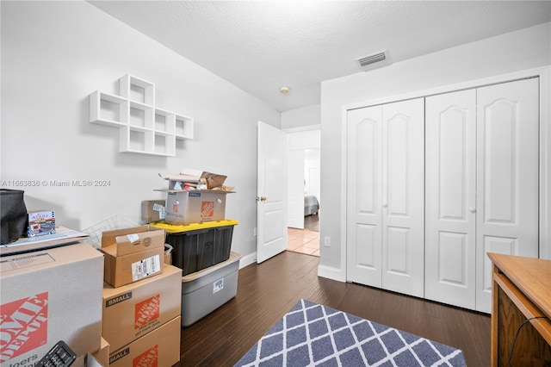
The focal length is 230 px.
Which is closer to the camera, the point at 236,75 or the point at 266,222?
the point at 236,75

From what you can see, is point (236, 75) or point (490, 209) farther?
point (236, 75)

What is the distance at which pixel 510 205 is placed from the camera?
1965 millimetres

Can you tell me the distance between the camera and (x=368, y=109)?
259cm

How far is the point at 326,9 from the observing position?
5.65 ft

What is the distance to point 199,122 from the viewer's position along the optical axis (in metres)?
2.54

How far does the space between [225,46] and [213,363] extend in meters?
2.59

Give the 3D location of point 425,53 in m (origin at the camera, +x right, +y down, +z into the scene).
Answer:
(1.51, -1.31, 2.29)

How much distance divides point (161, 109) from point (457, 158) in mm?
2766

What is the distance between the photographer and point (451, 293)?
2178 millimetres

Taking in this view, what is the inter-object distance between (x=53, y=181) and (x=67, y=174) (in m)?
0.09

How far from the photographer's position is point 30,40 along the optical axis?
1.42 metres

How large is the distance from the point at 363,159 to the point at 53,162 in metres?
2.72

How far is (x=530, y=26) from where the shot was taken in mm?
1894

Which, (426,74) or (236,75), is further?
(236,75)

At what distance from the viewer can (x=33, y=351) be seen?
76 cm

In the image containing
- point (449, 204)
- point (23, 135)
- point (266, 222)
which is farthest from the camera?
point (266, 222)

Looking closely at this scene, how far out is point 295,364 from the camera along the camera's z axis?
4.72 feet

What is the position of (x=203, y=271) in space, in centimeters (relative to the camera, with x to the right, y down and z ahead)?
(-60, 73, 189)

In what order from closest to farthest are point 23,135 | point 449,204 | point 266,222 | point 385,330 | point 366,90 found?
point 23,135
point 385,330
point 449,204
point 366,90
point 266,222

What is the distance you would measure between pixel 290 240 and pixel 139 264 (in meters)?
3.59

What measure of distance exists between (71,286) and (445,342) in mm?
2308

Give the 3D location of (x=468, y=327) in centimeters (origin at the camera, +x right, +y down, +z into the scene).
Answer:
(157, 117, 185)
